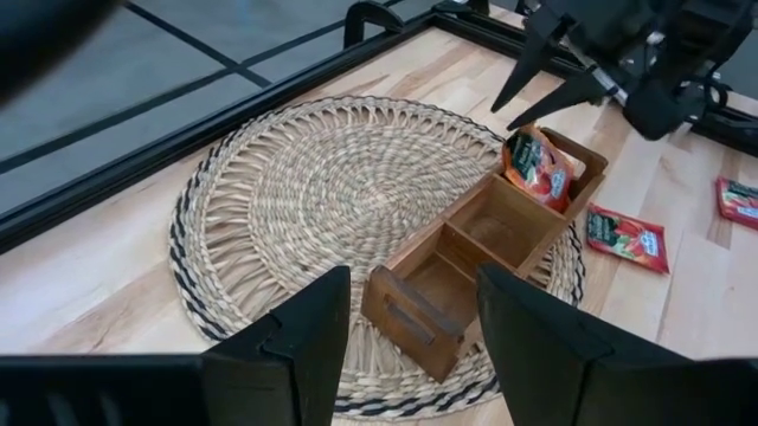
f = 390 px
In the camera image, with column numbers increasing rightward, does the red strawberry sachet near 624,237 have a larger or smaller column number than the gripper?

Larger

A horizontal line sweeps down the photo from the top edge. Which of the orange tea sachet near 538,166 or the red strawberry sachet near 624,237 does it touch first?

The orange tea sachet

Moving the orange tea sachet near 538,166 away from the photo's centre by pulling: which side is the puller on, right or left?

Right

